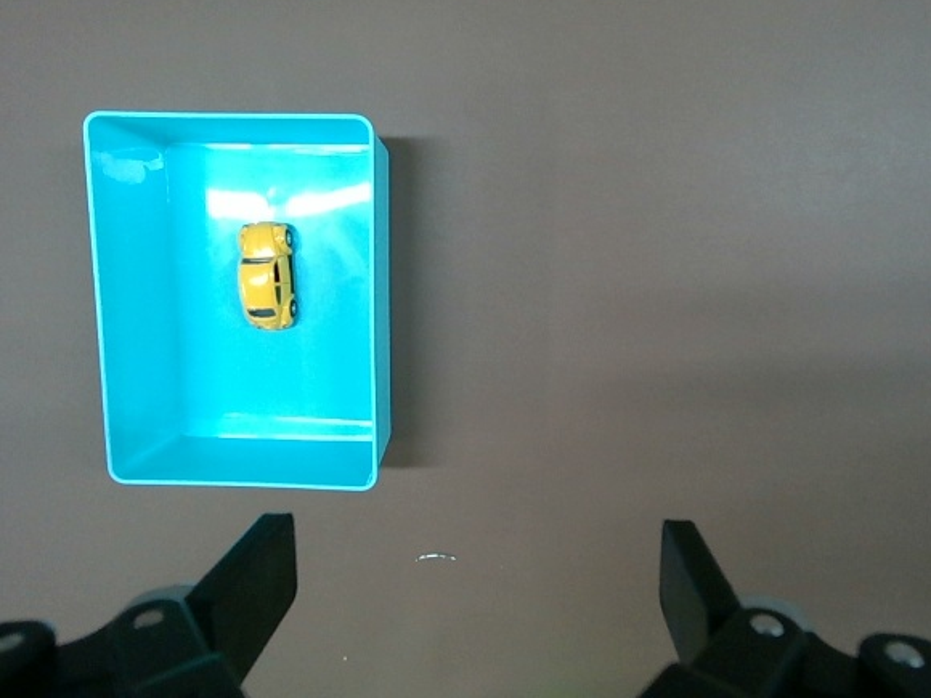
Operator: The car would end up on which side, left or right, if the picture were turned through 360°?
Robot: left
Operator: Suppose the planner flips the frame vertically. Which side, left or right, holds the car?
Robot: left
